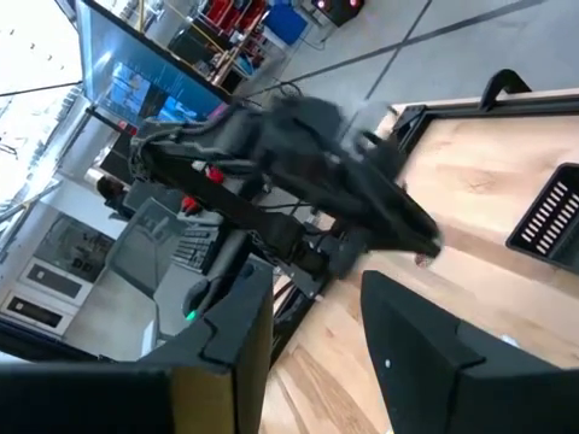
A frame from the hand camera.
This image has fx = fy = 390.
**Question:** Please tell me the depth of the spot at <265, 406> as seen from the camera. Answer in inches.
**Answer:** About 28.4 in.

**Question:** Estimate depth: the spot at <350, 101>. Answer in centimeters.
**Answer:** About 343.4 cm.

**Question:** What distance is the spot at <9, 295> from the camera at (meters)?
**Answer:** About 4.096 m.

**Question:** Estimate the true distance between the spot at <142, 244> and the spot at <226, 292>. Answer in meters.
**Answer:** About 0.930 m.

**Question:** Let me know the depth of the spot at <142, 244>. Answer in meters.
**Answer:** About 1.861 m.

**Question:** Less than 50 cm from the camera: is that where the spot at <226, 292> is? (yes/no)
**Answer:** No.

